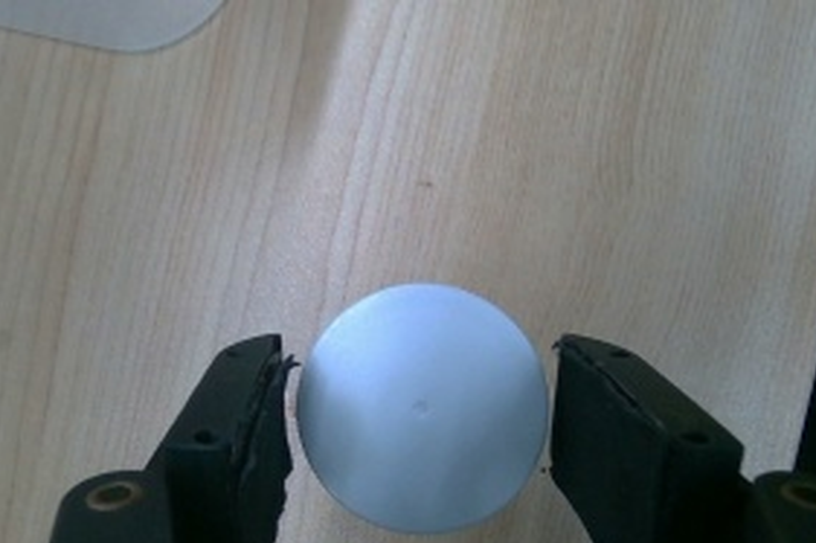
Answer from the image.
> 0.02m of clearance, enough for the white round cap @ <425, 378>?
no
